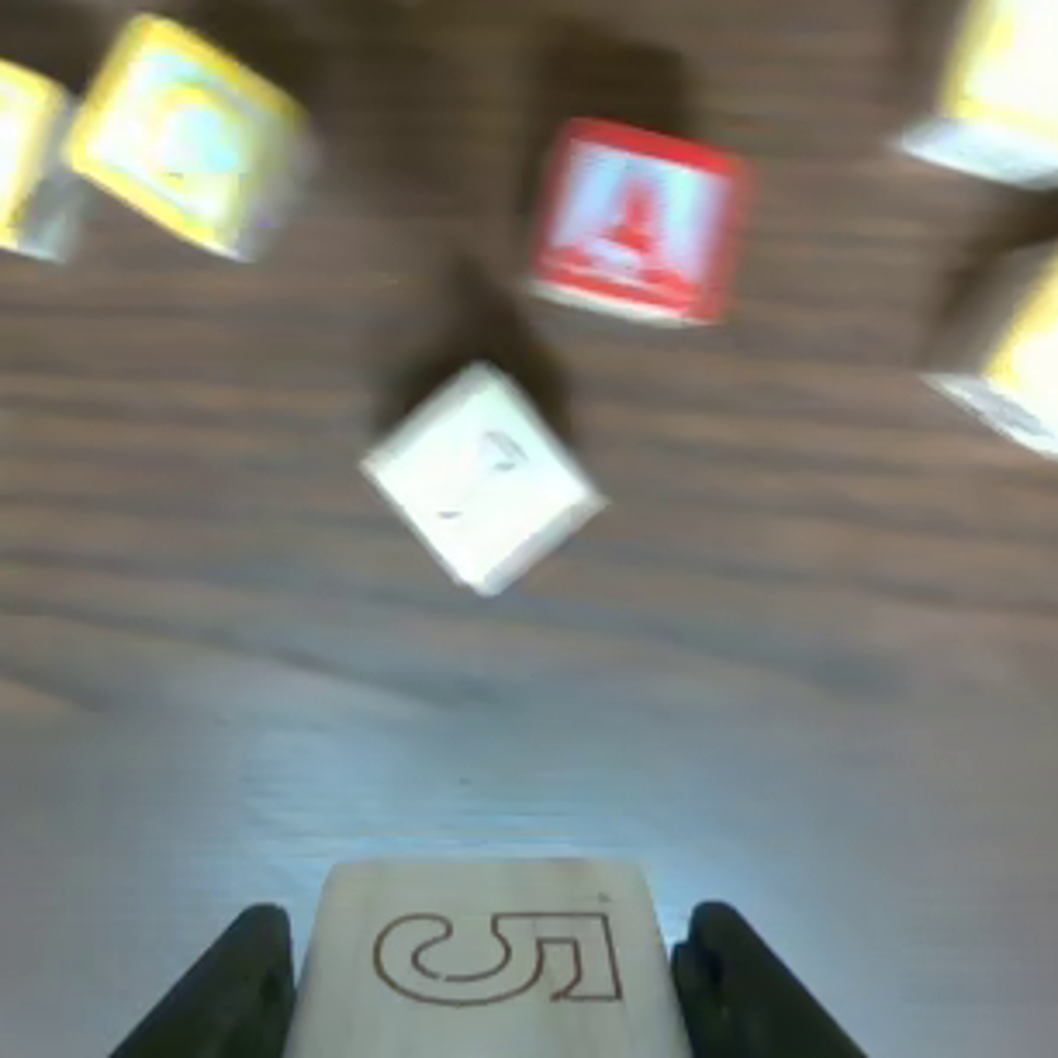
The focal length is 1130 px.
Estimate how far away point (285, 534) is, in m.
0.237
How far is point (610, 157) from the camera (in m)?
0.195
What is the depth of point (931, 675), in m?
0.242
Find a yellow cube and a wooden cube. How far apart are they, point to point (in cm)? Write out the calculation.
Yellow cube: pixel (188, 140), depth ≈ 19.4 cm
Wooden cube: pixel (485, 1056), depth ≈ 7.3 cm
Gap across the image ≈ 11.7 cm
Depth gap = 19.4 - 7.3 = 12.1 cm
Straight-line distance = sqrt(gap across the image^2 + depth gap^2) = sqrt(11.7^2 + 12.1^2) = 16.8 cm
